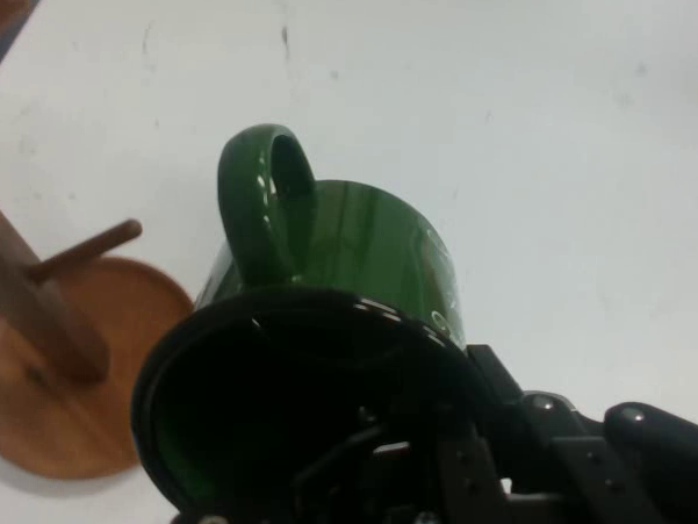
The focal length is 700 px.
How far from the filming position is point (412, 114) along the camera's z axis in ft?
1.908

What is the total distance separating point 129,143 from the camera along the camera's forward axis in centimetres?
55.7

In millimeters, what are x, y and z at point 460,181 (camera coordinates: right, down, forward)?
(87, -63, 551)

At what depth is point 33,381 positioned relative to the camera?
457 millimetres

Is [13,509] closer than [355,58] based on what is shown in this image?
Yes

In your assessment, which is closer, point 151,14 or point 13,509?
point 13,509

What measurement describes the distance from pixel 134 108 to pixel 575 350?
0.389 meters

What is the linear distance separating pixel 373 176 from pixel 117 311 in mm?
216

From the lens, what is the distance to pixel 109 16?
2.037ft

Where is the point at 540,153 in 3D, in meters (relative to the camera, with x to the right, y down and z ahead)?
(0.154, -0.087, 0.566)

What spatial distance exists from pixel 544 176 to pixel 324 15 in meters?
0.246

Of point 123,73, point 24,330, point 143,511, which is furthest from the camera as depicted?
point 123,73

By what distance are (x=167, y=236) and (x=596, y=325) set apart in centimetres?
31.4

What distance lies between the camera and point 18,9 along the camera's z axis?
20.8 centimetres

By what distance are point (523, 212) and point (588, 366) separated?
127 mm

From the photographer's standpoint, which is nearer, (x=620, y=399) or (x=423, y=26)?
(x=620, y=399)

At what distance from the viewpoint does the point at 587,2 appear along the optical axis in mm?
651

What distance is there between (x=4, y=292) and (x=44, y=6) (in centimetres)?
39.5

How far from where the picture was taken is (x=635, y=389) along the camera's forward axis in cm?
47.4

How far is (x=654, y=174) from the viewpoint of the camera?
22.03 inches

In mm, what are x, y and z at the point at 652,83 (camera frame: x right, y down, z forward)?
(259, -153, 606)

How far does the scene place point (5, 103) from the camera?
57.1 centimetres

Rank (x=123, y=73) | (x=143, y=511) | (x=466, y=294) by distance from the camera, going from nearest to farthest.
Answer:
(x=143, y=511) < (x=466, y=294) < (x=123, y=73)
